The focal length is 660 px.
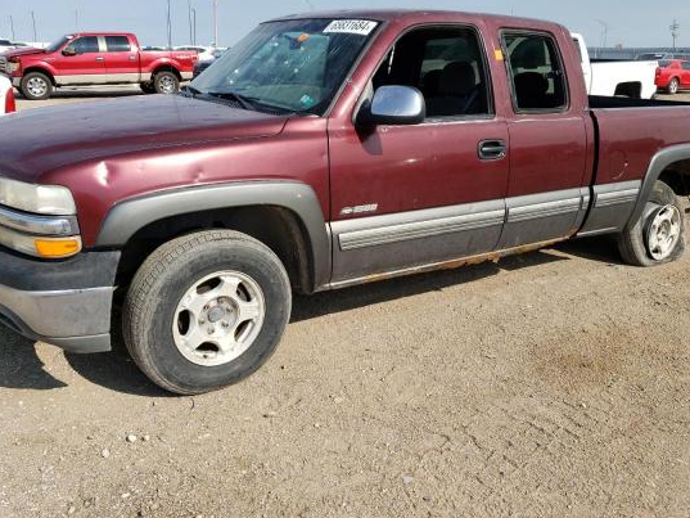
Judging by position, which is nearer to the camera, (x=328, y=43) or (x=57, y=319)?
(x=57, y=319)

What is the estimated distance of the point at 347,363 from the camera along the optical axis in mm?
3622

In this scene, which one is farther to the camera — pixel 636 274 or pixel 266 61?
pixel 636 274

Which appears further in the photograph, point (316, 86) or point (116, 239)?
point (316, 86)

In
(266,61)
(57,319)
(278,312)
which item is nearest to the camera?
(57,319)

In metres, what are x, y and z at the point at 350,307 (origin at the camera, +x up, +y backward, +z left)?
(-0.32, -4.34, -0.03)

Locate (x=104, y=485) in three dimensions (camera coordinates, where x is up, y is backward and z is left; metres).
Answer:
(-0.88, -2.60, 0.93)

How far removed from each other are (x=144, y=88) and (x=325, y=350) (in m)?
17.1

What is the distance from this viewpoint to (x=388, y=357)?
3691 mm

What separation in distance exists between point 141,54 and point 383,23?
53.2ft

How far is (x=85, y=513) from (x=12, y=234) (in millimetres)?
1199

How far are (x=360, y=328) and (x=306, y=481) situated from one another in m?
1.46

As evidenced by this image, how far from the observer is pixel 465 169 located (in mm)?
3831

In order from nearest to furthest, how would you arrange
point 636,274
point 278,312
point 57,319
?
point 57,319 → point 278,312 → point 636,274

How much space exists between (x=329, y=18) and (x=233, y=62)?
709mm

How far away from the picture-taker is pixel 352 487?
8.67ft

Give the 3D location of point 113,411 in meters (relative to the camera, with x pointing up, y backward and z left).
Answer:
(-0.70, -3.07, 1.07)

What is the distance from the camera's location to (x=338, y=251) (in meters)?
3.48

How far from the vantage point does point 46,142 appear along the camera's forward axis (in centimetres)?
293

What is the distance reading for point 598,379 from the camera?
3572 mm

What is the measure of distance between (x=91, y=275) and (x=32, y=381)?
2.83 ft

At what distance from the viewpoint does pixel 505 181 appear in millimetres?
4049

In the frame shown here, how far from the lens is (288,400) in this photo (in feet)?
10.6
